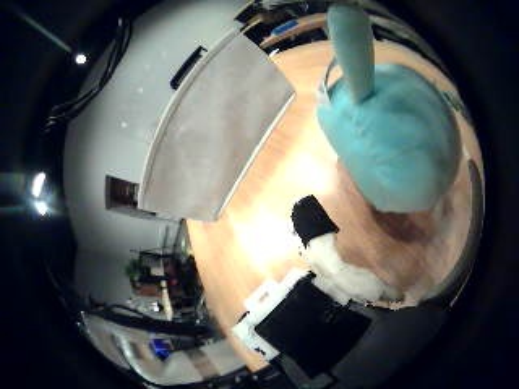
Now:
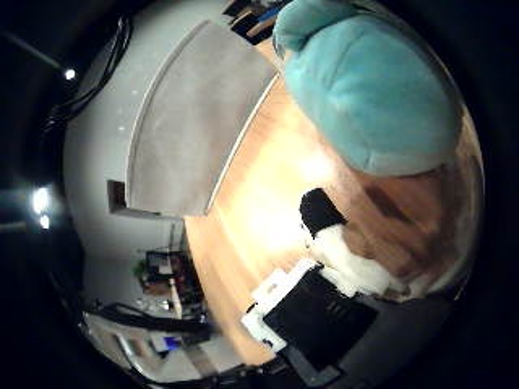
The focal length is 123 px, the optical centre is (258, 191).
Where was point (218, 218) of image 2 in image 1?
[228, 225]
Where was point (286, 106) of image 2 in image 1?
[303, 127]
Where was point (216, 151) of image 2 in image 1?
[233, 162]
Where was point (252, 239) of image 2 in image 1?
[266, 245]
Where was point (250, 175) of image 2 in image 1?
[266, 188]
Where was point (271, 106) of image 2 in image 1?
[288, 123]
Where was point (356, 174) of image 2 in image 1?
[361, 194]
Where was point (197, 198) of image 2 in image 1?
[209, 204]
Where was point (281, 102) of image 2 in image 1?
[298, 123]
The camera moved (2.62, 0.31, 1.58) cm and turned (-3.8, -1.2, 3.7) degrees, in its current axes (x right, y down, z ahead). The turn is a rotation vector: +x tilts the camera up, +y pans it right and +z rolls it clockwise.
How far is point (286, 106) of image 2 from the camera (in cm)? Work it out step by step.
Same point in image 1: (303, 127)
Lens distortion: too large to triangulate
Depth by eye ≈ 13.7 cm
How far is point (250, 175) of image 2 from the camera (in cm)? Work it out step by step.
Same point in image 1: (266, 188)
Lens distortion: small
With the camera's turn undone = (266, 188) rotated by (3.8, 1.2, -3.7) degrees = (268, 179)
Shift in x = 268 - 250 = 18 px
Pixels from centre = 268 - 258 = 10 px
Depth = (focal length × move right - pixels from centre × move ahead) / shift = (123 × 2.62 - 10 × 1.58) / 18 = (322.26 - 15.8) / 18 = 306.46 / 18 = 17.0 cm
